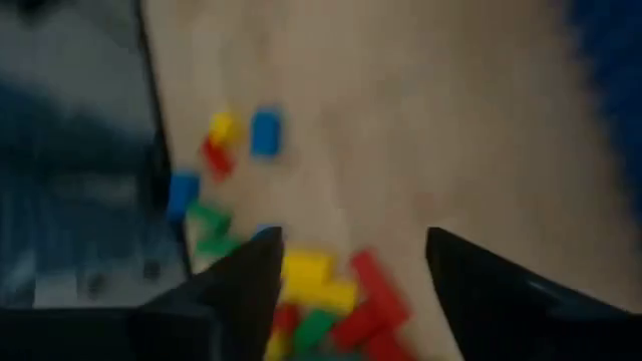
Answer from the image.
- A point further along the ray from the small red block located at (386, 342) past the blue block located at (186, 182) lies on which side of the blue block located at (186, 182), left or right?
[A] left [B] right
- A
- If the arm reached for the image centre instead of the blue block located at (186, 182), which way would it be off from the blue block located at (186, 182), right or left?
[A] left [B] right
- B
